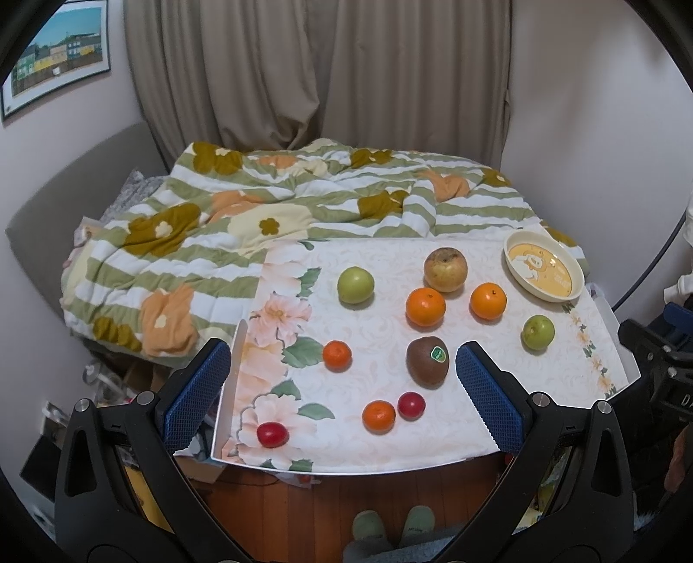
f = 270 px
Which is closest to the camera between the floral table at pixel (368, 445) and the brown pear at pixel (445, 269)? -> the floral table
Which is closest to the camera between the striped flowered quilt at pixel (260, 224) and the green apple at pixel (354, 284)? -> the green apple
Which is closest to the camera between point (368, 163) and the empty yellow plate at pixel (544, 271)? -> the empty yellow plate at pixel (544, 271)
Which is closest to the camera between the kiwi at pixel (427, 360) and point (328, 307)? -> the kiwi at pixel (427, 360)
Which is closest to the camera between point (320, 113) and point (306, 412)? -> point (306, 412)
